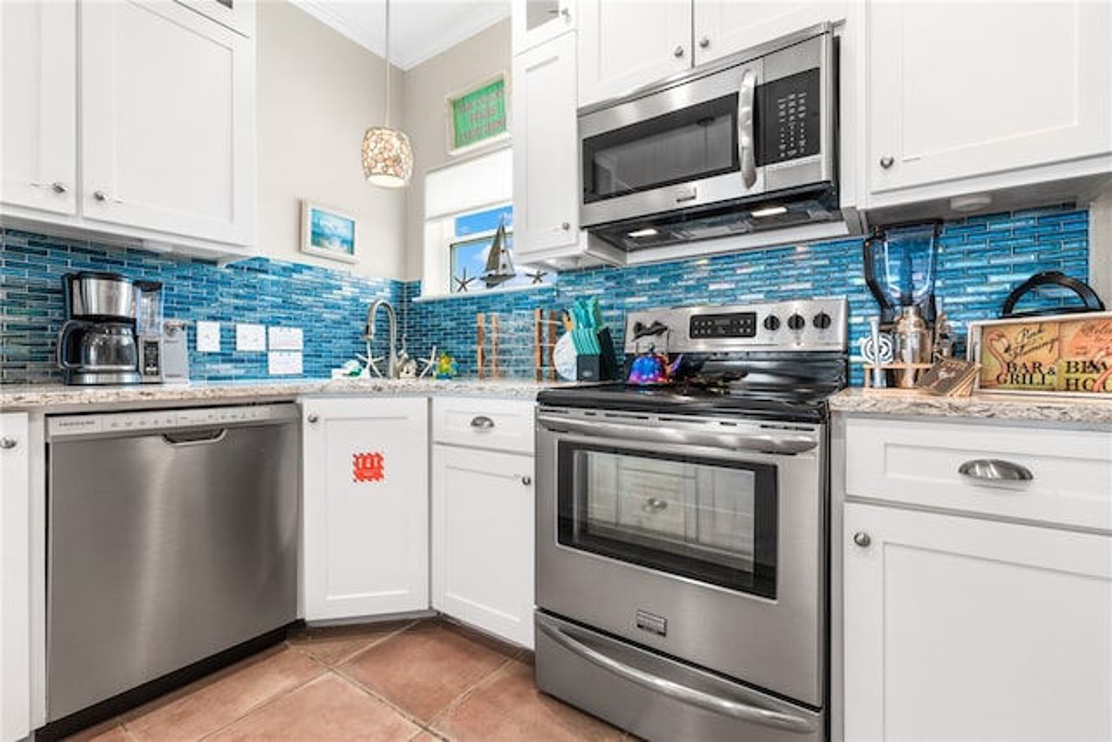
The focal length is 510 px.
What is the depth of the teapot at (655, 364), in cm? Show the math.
Edge pixels: (630, 365), (681, 365)
True span: about 18.5 cm
Apparent span = 681 - 630 = 51 px
Distance from the camera = focal length * true span / apparent span = 510 * 18.5 / 51 = 185.0 cm
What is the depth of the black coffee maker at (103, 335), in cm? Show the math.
Edge pixels: (98, 271), (98, 384)
True span: about 38.1 cm
Apparent span = 384 - 271 = 113 px
Distance from the camera = focal length * true span / apparent span = 510 * 38.1 / 113 = 172.0 cm
